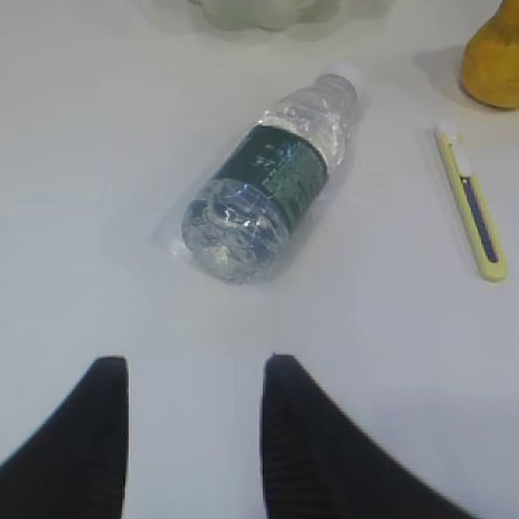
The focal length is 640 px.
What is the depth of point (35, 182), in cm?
44.2
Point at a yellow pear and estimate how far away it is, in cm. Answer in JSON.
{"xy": [518, 56], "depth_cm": 43.9}
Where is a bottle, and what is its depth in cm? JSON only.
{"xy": [241, 219], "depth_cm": 35.6}
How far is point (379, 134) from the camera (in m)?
0.466
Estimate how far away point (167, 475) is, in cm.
32.4
